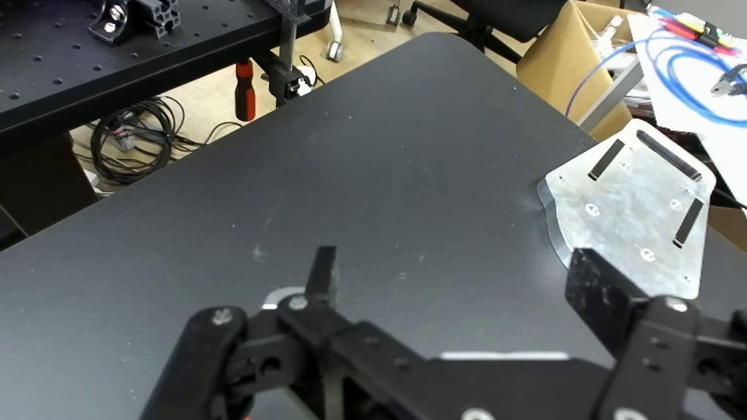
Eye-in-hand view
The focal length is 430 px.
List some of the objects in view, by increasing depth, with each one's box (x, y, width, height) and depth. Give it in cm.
1. silver metal plate: [538, 120, 177, 179]; 49.0 cm
2. red screwdriver: [235, 60, 21, 62]; 56.6 cm
3. cardboard box: [516, 0, 121, 140]; 134.6 cm

